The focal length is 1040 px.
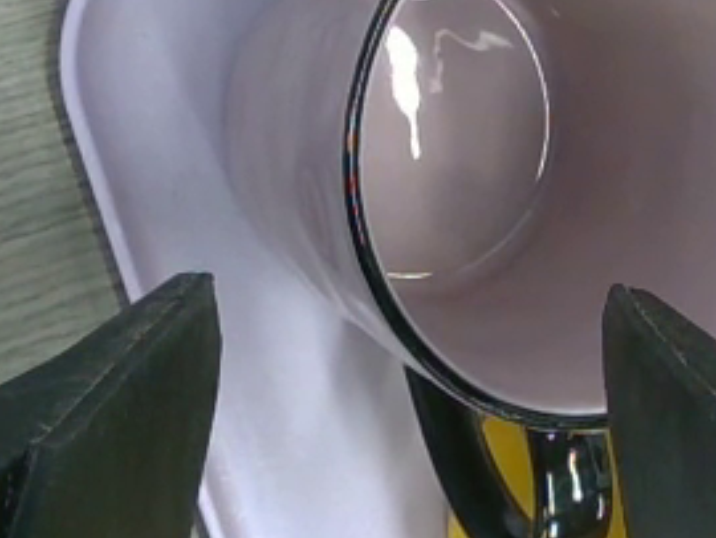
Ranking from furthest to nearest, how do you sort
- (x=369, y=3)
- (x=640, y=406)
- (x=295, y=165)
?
(x=295, y=165)
(x=369, y=3)
(x=640, y=406)

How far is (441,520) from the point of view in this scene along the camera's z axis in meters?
0.257

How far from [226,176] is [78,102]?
3.6 cm

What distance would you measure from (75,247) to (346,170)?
95 mm

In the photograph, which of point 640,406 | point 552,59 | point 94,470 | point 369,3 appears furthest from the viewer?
point 552,59

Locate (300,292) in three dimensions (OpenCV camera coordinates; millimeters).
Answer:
(-12, 5, 235)

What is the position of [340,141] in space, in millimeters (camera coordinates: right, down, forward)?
(-2, -17, 140)

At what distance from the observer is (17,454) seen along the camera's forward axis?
0.086m

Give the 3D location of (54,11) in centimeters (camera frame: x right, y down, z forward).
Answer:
(-6.1, -5.2, 20.8)

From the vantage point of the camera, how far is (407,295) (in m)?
0.232

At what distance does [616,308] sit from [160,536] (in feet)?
0.208

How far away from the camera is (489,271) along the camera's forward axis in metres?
0.237

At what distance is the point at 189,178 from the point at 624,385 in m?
0.119

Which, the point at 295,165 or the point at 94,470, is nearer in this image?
the point at 94,470

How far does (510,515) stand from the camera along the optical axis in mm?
191

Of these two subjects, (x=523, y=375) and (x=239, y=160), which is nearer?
(x=523, y=375)

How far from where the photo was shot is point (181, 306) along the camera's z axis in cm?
13.2

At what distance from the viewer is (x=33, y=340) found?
21.8 centimetres

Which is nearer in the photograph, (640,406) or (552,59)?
(640,406)

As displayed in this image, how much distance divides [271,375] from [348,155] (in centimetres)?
10.4

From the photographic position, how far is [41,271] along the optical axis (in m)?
0.216

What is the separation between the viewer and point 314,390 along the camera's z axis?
0.240m

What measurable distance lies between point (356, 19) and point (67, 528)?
3.24 inches
